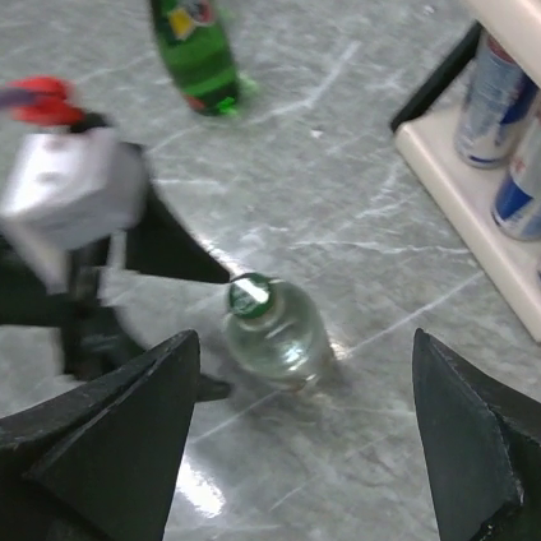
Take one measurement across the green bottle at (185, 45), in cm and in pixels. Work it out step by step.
Real span ≈ 6.3 cm
Edges: (161, 53), (225, 32)
Apparent span = √((225 - 161)² + (53 - 32)²) = 67 px
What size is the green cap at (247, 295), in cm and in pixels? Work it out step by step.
Real span ≈ 2.5 cm
Edges: (227, 295), (273, 295)
Apparent span = 273 - 227 = 46 px
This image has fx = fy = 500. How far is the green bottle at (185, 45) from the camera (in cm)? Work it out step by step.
Depth = focal length × real span / apparent span = 500 × 6.3 / 67 = 47.0 cm
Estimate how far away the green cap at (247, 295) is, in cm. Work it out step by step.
Depth = focal length × real span / apparent span = 500 × 2.5 / 46 = 27.2 cm
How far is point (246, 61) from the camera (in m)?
0.552
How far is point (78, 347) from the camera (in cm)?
27.0
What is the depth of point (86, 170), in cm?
19.7
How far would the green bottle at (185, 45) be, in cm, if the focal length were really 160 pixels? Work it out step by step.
Depth = focal length × real span / apparent span = 160 × 6.3 / 67 = 15.0 cm
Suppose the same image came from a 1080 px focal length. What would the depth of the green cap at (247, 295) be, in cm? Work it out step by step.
Depth = focal length × real span / apparent span = 1080 × 2.5 / 46 = 58.7 cm
